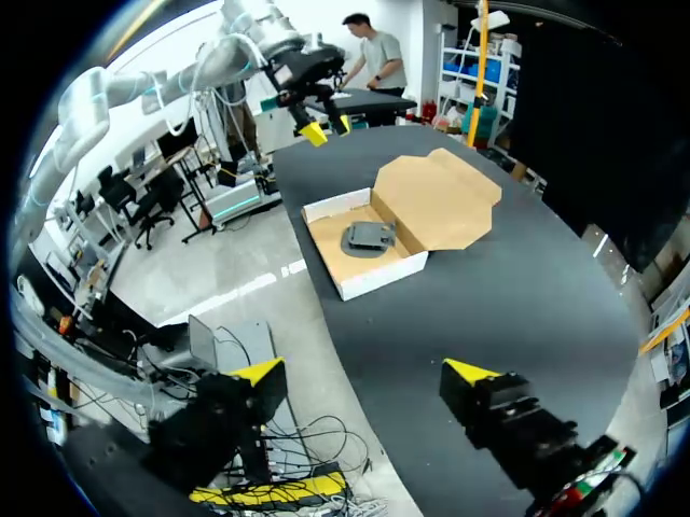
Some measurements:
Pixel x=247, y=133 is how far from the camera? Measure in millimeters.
1886 millimeters.
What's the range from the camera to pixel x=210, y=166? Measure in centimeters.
229.7 centimeters.
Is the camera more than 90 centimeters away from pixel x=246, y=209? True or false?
True.
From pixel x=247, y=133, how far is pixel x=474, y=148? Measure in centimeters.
268.4 centimeters.
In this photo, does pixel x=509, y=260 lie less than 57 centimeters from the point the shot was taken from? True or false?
True.
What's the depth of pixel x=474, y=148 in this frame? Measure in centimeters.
221.7 centimeters.
